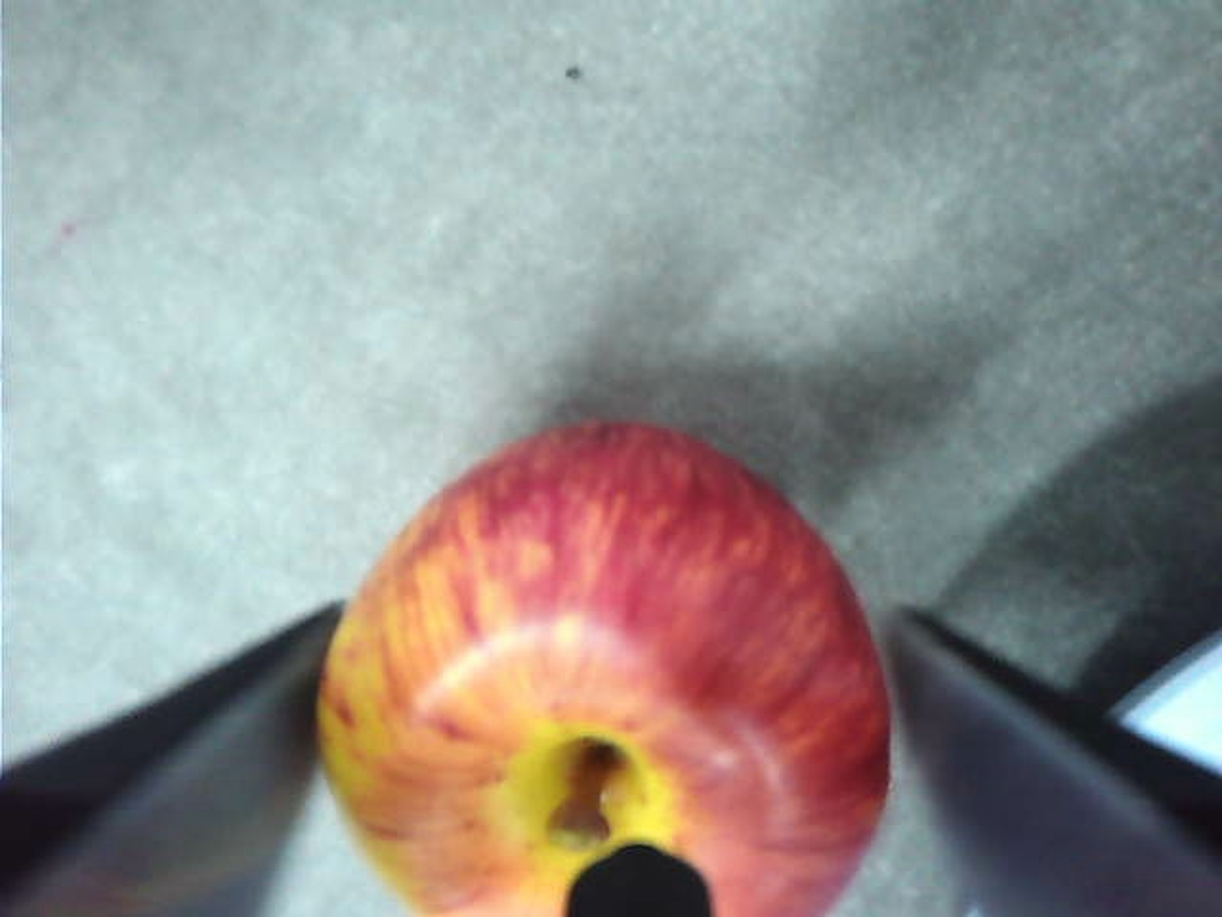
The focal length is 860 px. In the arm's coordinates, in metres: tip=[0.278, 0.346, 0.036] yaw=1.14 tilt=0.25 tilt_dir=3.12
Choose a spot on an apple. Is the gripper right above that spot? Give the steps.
Apple: pixel (602, 669)
Spot straight below the gripper: (625, 622)
Gap right in the picture ≈ 0.001 m
Gap up in the picture ≈ 0.010 m, after correcting for the viewing angle (in raw pixels, the point is below the landing spot)
Picture right, in the arm's axes = (cos(yaw), sin(yaw)) = (cos(1.14), sin(1.14)) = (0.418, 0.909)
Picture up, in the arm's axes = (-sin(yaw), cos(yaw)) = (-0.909, 0.418)
Move = gap right × picture right + gap up × picture up = 0.001 × (0.418, 0.909) + 0.010 × (-0.909, 0.418) = (-0.009, 0.005) m
Target = tip + move = (0.278, 0.346) + (-0.009, 0.005) = (0.269, 0.351) m
Distance to move = √((-0.009)² + 0.005²) = 0.010 m
Lined up (within 0.02 m)? 0.010 < 0.02, so yes
